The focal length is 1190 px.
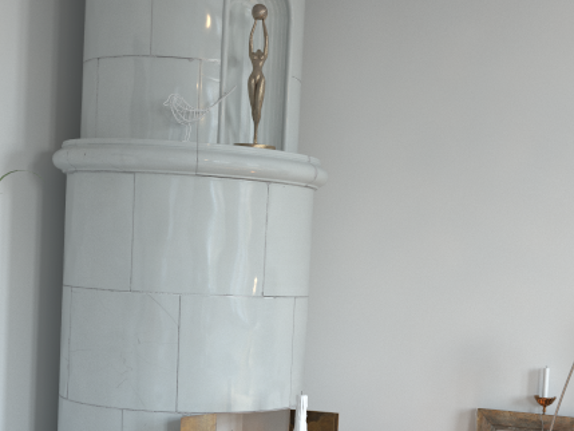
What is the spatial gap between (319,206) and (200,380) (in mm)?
867

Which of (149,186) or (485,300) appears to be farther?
(485,300)

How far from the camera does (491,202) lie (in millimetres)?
3591

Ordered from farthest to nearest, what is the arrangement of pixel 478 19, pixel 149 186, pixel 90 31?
pixel 478 19 > pixel 90 31 > pixel 149 186

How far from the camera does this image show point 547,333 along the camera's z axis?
350 centimetres

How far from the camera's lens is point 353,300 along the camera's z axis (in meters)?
3.76

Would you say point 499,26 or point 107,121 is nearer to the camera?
point 107,121

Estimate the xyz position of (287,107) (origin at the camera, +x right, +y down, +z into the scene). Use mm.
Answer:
(3, -299, 3401)

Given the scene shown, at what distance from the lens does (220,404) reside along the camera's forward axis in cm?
319

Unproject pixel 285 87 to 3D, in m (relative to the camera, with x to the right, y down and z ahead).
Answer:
(0.00, -0.36, 3.41)

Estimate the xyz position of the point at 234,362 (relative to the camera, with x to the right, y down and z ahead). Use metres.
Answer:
(-0.14, 0.39, 3.21)

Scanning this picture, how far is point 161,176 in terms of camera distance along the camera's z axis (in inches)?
125

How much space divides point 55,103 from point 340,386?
1218 millimetres

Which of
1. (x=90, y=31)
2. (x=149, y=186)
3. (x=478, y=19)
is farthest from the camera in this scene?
(x=478, y=19)

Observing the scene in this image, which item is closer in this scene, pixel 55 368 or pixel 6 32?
pixel 6 32

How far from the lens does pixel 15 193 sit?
3.49 meters

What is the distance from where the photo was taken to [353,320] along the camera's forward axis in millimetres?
3754

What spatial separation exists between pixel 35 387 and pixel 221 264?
0.79 m

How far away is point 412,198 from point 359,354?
1.70 feet

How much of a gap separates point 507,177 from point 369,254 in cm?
50

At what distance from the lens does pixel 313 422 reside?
3.34 metres

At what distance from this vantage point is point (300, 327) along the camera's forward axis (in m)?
3.40

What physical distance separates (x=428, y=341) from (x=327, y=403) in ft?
1.31
